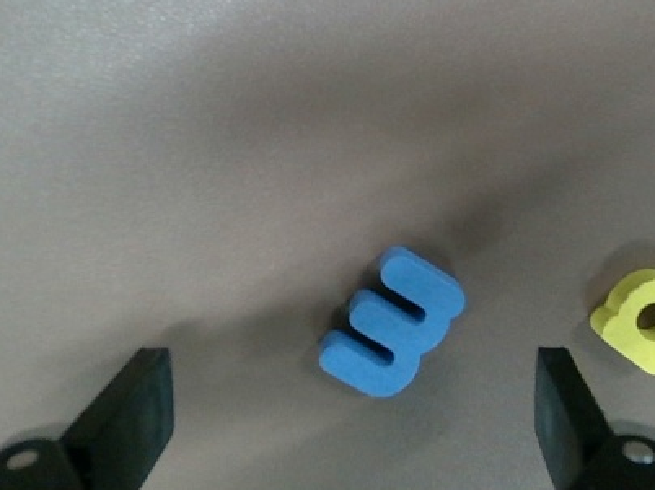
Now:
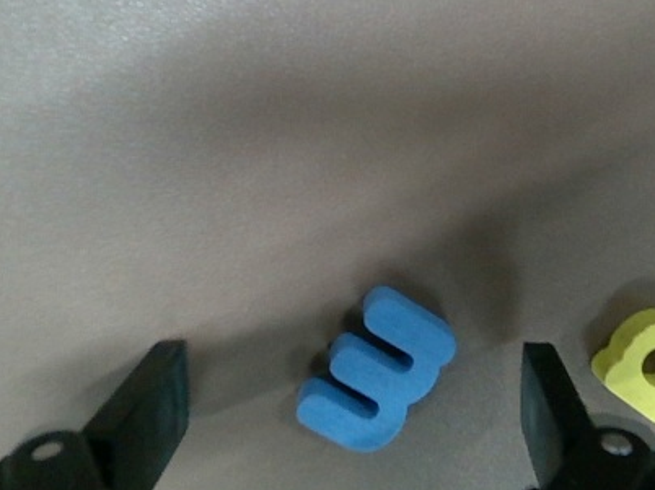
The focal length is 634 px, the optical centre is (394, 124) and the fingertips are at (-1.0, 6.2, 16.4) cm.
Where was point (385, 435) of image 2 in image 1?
[400, 382]
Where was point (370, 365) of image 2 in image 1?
[386, 317]
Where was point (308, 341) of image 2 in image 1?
[329, 296]
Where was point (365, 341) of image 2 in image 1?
[382, 296]
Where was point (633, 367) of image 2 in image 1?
[628, 321]
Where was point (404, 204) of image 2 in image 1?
[416, 177]
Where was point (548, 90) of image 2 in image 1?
[550, 67]
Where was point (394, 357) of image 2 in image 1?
[407, 310]
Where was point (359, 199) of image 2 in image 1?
[375, 168]
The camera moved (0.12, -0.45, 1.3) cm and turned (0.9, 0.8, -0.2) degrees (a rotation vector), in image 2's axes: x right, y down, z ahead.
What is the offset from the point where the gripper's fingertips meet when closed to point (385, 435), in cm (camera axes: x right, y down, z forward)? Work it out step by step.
Match in image 1: (400, 382)
Lens distortion: small
With the camera's turn undone = (400, 382) rotated by (-0.9, -0.8, 0.2) degrees = (390, 394)
Disparity in y = 394 − 435 = -41 px
Pixels from centre = 394 − 124 = 270 px
Depth = (focal length × move down − pixels from centre × move ahead) ÷ disparity = (634 × (-0.45) − 270 × 1.3) ÷ (-41) = (-285.3 − 351) ÷ (-41) = -636.3 ÷ (-41) = 15.5 cm
Right of the camera = (x − centre x) × depth ÷ focal length = (385 − 394) × 15.5 ÷ 634 = -0.2 cm
Down from the camera = (y − centre y) × depth ÷ focal length = (435 − 124) × 15.5 ÷ 634 = 7.6 cm
Offset = (right, down, depth) − fingertips = (-0.2, 7.6, 15.5) − (-1.0, 6.2, 16.4) = (0.8, 1.4, -0.9) cm
Would closing now pinch that exact spot? maybe
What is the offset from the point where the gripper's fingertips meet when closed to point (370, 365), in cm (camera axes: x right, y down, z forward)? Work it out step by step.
Match in image 1: (386, 317)
Lens distortion: small
With the camera's turn undone = (386, 317) rotated by (-0.9, -0.8, 0.2) degrees = (376, 328)
Disparity in y = 328 − 365 = -37 px
Pixels from centre = 328 − 124 = 204 px
Depth = (focal length × move down − pixels from centre × move ahead) ÷ disparity = (634 × (-0.45) − 204 × 1.3) ÷ (-37) = (-285.3 − 265.2) ÷ (-37) = -550.5 ÷ (-37) = 14.9 cm
Right of the camera = (x − centre x) × depth ÷ focal length = (370 − 394) × 14.9 ÷ 634 = -0.6 cm
Down from the camera = (y − centre y) × depth ÷ focal length = (365 − 124) × 14.9 ÷ 634 = 5.7 cm
Offset = (right, down, depth) − fingertips = (-0.6, 5.7, 14.9) − (-1.0, 6.2, 16.4) = (0.4, -0.5, -1.5) cm
Would closing now pinch that exact spot? yes
